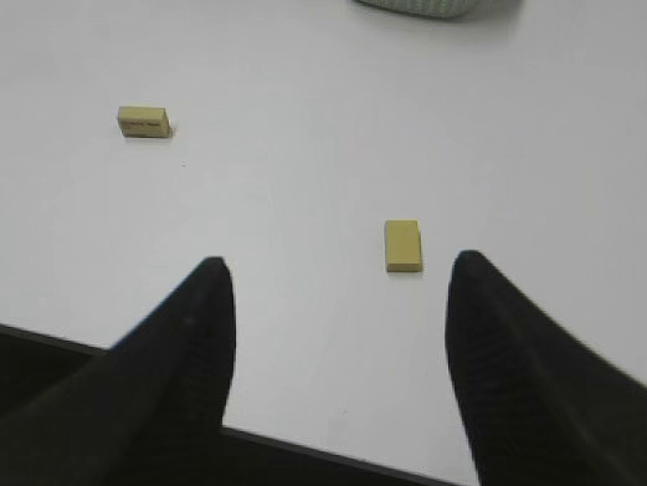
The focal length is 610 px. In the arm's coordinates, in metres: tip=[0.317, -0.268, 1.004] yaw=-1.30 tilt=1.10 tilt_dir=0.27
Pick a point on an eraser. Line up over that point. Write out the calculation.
Eraser: at (404, 246)
Where the gripper would land: below the picture
Gap right in the picture: about 0.042 m
Gap up in the picture: about 0.142 m
Picture right, in the arm's axes = (cos(yaw), sin(yaw)) = (cos(-1.30), sin(-1.30)) = (0.267, -0.964)
Picture up, in the arm's axes = (-sin(yaw), cos(yaw)) = (0.964, 0.267)
Move = gap right * picture right + gap up * picture up = 0.042 * (0.267, -0.964) + 0.142 * (0.964, 0.267) = (0.148, -0.003) m
Goal = tip + move = (0.317, -0.268) + (0.148, -0.003) = (0.465, -0.271) m
Length of the move = sqrt(0.148^2 + (-0.003)^2) = 0.148 m
Lined up to begin with (within 0.02 m)? 0.148 >= 0.02, so no
